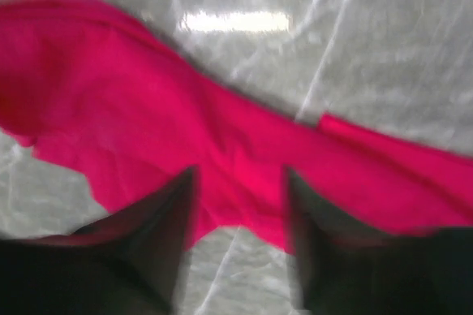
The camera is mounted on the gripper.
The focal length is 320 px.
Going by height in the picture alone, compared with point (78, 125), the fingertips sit lower.
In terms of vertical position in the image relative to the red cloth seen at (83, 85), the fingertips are further down.
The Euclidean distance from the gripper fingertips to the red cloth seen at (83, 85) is 6.7 inches.
